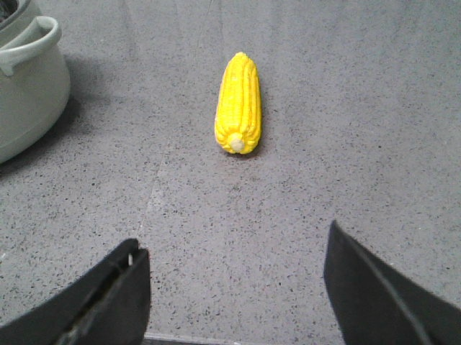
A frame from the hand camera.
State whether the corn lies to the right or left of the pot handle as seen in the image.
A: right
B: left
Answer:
A
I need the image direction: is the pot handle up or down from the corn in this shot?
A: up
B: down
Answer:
A
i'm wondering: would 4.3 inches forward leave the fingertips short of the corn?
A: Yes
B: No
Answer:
A
